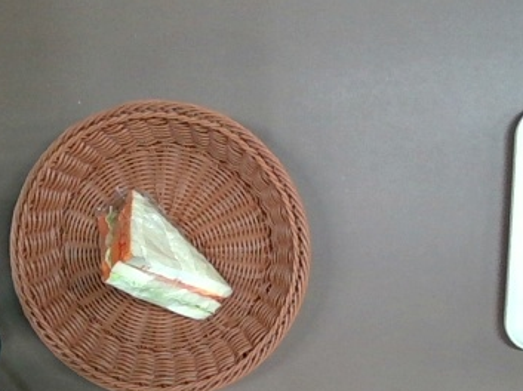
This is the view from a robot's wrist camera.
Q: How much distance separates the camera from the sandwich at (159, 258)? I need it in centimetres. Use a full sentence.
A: The distance from the camera to the sandwich at (159, 258) is 50.5 centimetres.
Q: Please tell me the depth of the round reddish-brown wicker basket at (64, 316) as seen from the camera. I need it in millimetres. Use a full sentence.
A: The round reddish-brown wicker basket at (64, 316) sits 590 millimetres from the camera.
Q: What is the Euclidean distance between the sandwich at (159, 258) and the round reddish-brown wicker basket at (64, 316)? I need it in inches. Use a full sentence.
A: A straight line from the sandwich at (159, 258) to the round reddish-brown wicker basket at (64, 316) would be 5.9 inches long.
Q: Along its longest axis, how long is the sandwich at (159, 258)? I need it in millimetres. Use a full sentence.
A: The estimated length of the sandwich at (159, 258) is 141 millimetres.
